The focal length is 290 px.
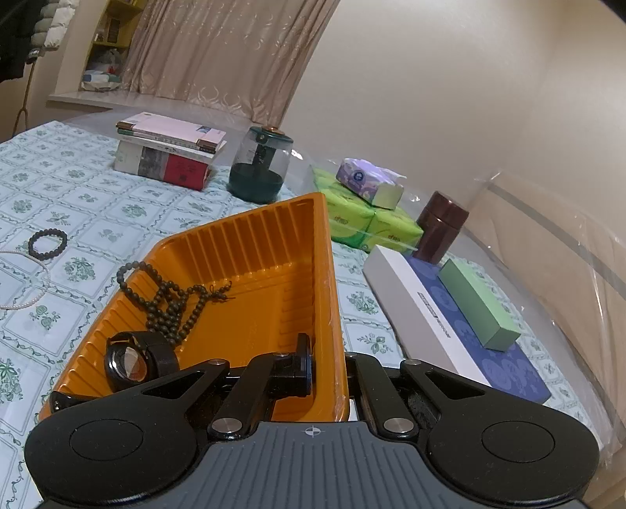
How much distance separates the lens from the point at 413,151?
138.5 cm

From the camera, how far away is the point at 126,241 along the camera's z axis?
0.338 metres

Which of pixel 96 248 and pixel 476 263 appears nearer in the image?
pixel 96 248

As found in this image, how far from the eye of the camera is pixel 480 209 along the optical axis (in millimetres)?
1505

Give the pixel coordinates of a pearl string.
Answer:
(28, 275)

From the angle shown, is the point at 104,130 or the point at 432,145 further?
the point at 432,145

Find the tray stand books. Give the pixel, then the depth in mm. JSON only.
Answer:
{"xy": [170, 153], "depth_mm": 508}

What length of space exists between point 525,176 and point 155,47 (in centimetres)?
254.2

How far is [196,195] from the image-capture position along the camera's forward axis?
530mm

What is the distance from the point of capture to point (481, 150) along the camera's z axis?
1.388m

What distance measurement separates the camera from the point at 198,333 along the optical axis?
25.3 centimetres

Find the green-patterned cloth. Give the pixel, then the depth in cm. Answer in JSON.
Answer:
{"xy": [79, 196], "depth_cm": 36.4}

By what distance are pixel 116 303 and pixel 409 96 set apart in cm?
150.9

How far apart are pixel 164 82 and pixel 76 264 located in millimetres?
2030

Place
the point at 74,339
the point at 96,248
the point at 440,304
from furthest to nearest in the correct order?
the point at 440,304
the point at 96,248
the point at 74,339

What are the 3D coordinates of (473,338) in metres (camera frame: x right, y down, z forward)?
(0.244, 0.103, 0.387)

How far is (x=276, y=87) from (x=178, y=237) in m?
1.851

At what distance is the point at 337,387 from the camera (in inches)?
3.54

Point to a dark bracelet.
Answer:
[47,245]

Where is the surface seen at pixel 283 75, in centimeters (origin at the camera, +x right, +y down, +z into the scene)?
(-19.6, -131.2, 164.4)

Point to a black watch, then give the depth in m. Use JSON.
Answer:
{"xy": [135, 358], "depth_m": 0.186}

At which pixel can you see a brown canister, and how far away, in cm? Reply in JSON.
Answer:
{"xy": [442, 226], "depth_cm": 65.6}

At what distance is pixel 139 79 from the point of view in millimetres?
1502
